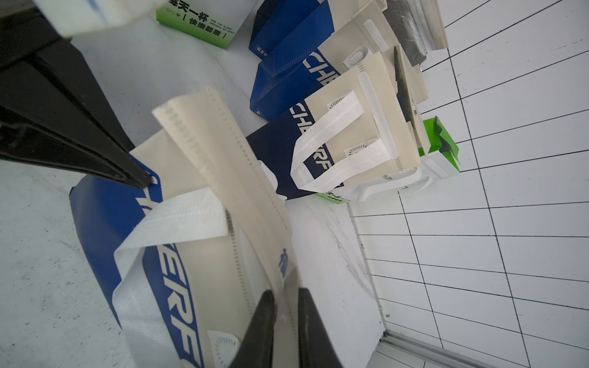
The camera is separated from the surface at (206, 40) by 38.3 centimeters.
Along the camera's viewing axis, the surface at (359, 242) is 63.5 centimeters out.
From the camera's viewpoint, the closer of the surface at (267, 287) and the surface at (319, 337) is the surface at (319, 337).
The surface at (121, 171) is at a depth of 13.1 centimeters.
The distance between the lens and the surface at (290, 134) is 28.9 centimeters.
